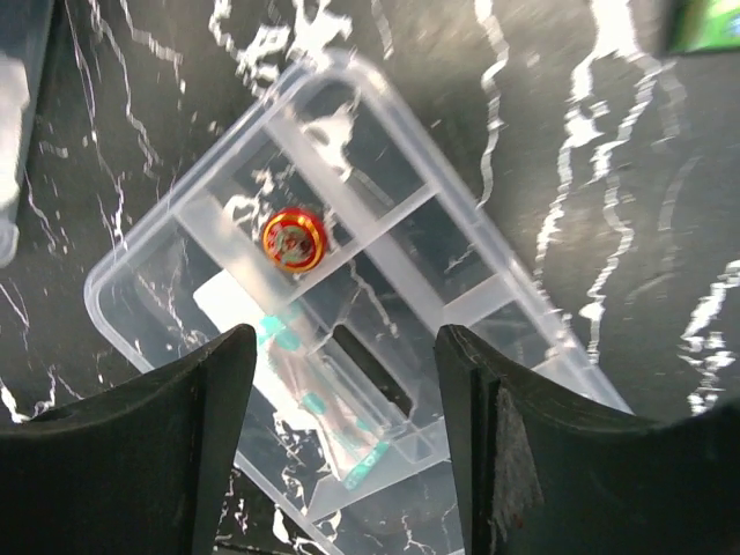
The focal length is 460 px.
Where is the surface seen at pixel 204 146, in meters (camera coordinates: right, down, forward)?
(-0.067, -0.054, 0.181)

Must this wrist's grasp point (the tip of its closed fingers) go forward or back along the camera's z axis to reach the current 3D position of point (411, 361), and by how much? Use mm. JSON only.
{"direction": "forward", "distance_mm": 53}

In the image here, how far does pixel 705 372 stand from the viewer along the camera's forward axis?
0.590 ft

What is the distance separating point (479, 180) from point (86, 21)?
160 millimetres

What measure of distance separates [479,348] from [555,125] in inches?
3.49

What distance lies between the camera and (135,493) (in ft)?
0.232

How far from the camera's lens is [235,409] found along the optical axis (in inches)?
4.96

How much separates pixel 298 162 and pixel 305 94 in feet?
0.082

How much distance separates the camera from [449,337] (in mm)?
131

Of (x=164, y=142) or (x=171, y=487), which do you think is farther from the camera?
(x=164, y=142)

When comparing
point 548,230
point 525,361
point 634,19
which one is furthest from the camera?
point 525,361

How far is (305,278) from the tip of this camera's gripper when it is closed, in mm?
54

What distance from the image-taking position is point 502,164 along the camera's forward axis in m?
0.164

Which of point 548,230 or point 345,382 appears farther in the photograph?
point 345,382

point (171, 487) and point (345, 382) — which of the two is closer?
point (171, 487)

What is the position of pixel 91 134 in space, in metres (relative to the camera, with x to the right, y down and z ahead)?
(-0.116, -0.061, 0.188)

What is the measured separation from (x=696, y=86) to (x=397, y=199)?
0.104 meters

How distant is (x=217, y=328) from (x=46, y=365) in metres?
0.111

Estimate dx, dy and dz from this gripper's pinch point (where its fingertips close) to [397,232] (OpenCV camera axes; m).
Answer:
(0.019, -0.036, 0.031)

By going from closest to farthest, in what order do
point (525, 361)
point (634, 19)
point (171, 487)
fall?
1. point (171, 487)
2. point (634, 19)
3. point (525, 361)

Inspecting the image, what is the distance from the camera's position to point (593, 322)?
0.591 ft

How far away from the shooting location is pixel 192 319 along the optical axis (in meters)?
0.215

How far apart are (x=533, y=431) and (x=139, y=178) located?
18.7 cm

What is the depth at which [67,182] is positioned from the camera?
19.9 centimetres

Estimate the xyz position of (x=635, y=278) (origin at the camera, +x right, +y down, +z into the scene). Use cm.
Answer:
(10.0, -0.1, 17.1)

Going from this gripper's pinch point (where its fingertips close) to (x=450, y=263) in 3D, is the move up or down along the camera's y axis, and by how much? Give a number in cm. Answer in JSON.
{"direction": "up", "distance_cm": 2.4}

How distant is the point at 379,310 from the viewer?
0.641ft
